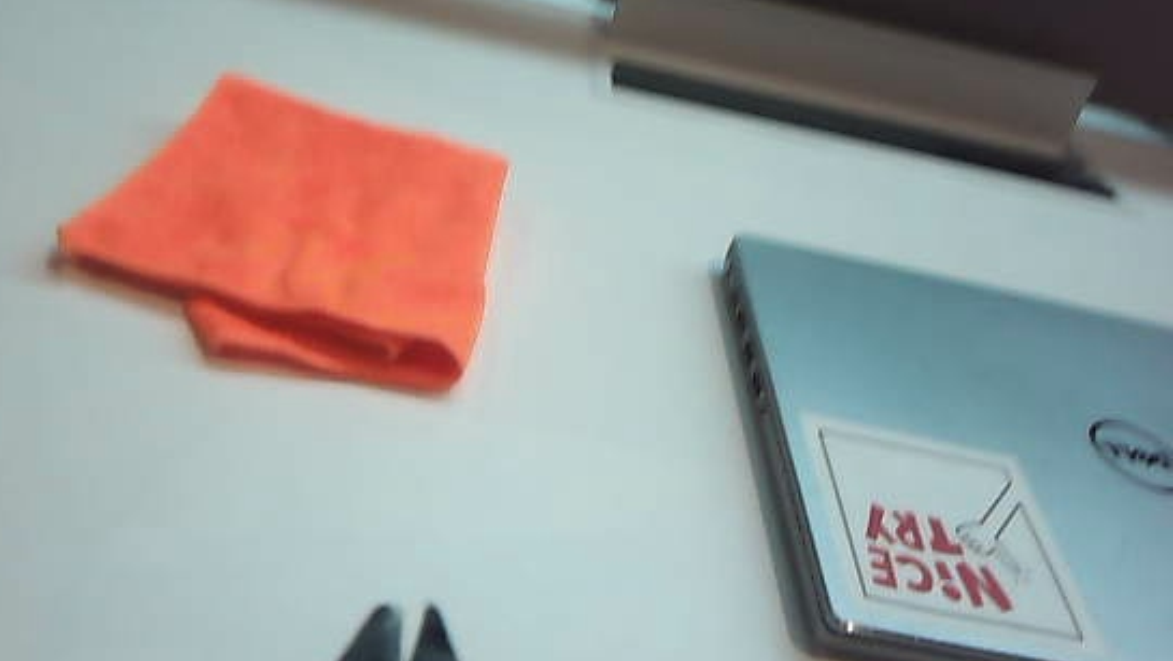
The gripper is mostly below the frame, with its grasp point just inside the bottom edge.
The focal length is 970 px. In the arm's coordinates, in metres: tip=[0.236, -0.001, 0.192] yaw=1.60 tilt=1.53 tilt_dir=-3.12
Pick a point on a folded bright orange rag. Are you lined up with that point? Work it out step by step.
Folded bright orange rag: pixel (293, 233)
Where the gripper would land if lowered vertically: below the picture
Offset right in the picture ≈ -0.054 m
Offset up in the picture ≈ 0.304 m
Picture right, in the arm's axes = (cos(yaw), sin(yaw)) = (cos(1.60), sin(1.60)) = (-0.029, 1.000)
Picture up, in the arm's axes = (-sin(yaw), cos(yaw)) = (-1.000, -0.029)
Move = offset right * picture right + offset up * picture up = -0.054 * (-0.029, 1.000) + 0.304 * (-1.000, -0.029) = (-0.302, -0.063) m
Goal = tip + move = (0.236, -0.001) + (-0.302, -0.063) = (-0.066, -0.064) m
Length of the move = sqrt((-0.302)^2 + (-0.063)^2) = 0.309 m
Lined up (within 0.02 m)? 0.309 >= 0.02, so no
